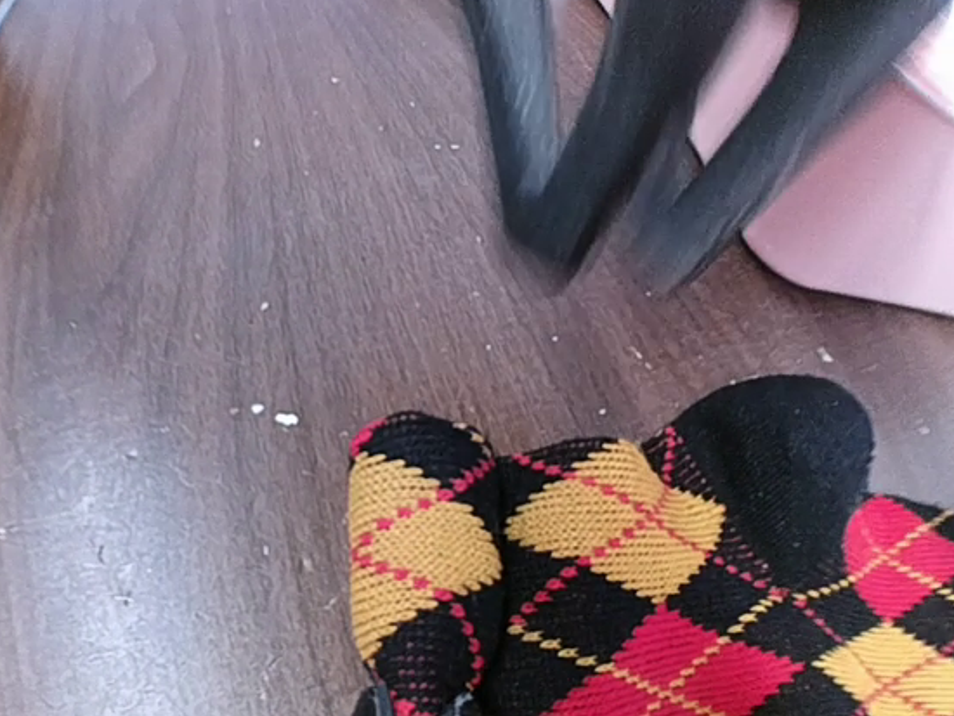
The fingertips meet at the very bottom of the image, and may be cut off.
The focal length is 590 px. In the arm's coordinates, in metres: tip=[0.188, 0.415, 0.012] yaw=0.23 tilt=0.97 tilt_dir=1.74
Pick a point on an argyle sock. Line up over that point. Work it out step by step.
Argyle sock: pixel (425, 496)
Where the gripper would land: (418, 711)
Offset right in the image: about 0.001 m
Offset up in the image: about 0.034 m
Image right, in the arm's axes = (cos(yaw), sin(yaw)) = (cos(0.23), sin(0.23)) = (0.974, 0.228)
Image up, in the arm's axes = (-sin(yaw), cos(yaw)) = (-0.228, 0.974)
Move = offset right * image right + offset up * image up = 0.001 * (0.974, 0.228) + 0.034 * (-0.228, 0.974) = (-0.007, 0.033) m
New position = tip + move = (0.188, 0.415) + (-0.007, 0.033) = (0.181, 0.448) m
Length of the move = sqrt((-0.007)^2 + 0.033^2) = 0.034 m
Already lined up (within 0.02 m)? 0.034 >= 0.02, so no
